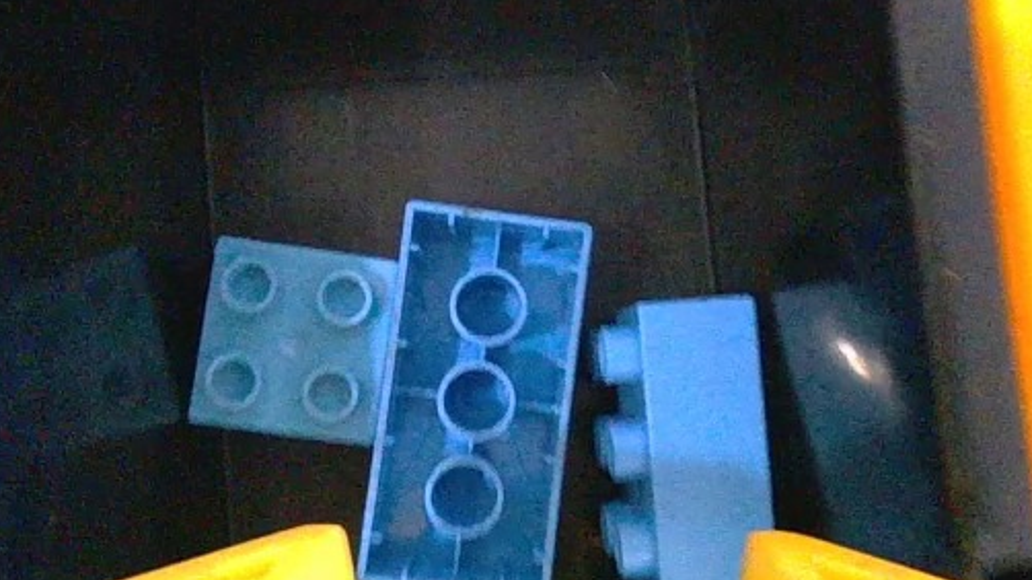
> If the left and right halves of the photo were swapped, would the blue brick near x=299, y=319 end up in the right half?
Yes.
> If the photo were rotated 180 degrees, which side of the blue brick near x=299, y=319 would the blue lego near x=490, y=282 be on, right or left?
Left.
